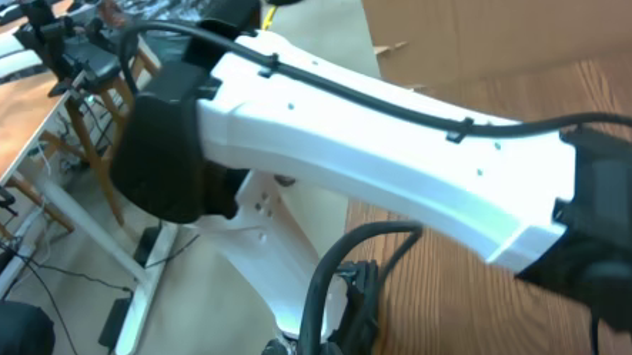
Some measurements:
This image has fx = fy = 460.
Judging from the image, how far is the surface at (286,10) from the surface at (167,325)?
2856 millimetres
How do the surface at (355,213) and the surface at (492,170) compare, which is closer to the camera?
the surface at (492,170)
What's the distance to the surface at (293,287) from the camera position?
385 millimetres
Please tell me the depth of the surface at (538,91) as seen from the camera.
821 millimetres
How far back from the lens is the surface at (167,325)?
1818 millimetres
